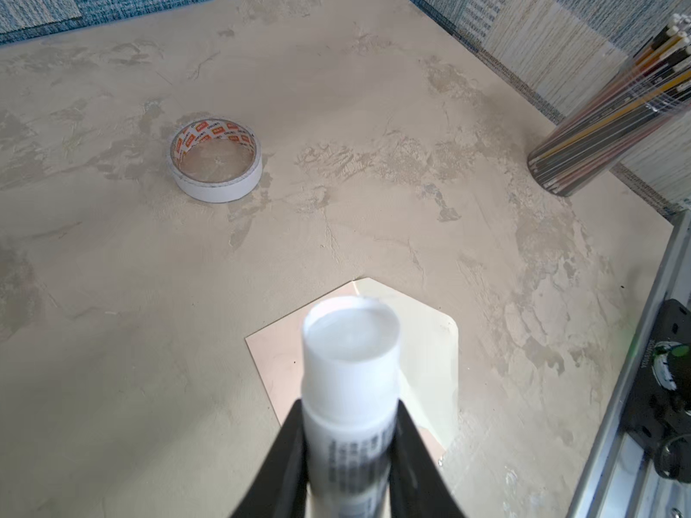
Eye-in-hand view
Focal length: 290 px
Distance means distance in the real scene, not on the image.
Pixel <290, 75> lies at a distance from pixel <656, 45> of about 40.7 cm.
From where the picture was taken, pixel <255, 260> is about 28.4 cm away.
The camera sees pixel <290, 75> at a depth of 39.8 cm.
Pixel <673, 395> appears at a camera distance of 30.7 cm.
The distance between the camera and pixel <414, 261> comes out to 32.2 cm.
